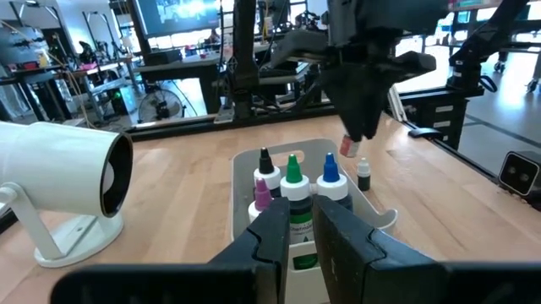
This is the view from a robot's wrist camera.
Query: How much do the fingers need to go left or right to get in line with the black-tipped bottle at (265, 168)?
Result: left: 1.7 centimeters
Query: So is the blue-tipped bottle at (331, 181) left of the fingers, or right of them?
Result: right
Query: Depth estimate for the black-tipped bottle at (265, 168), please.
Result: about 27.2 centimeters
Query: How much approach distance remains between the fingertips and the blue-tipped bottle at (331, 181)?
Result: about 12.7 centimeters
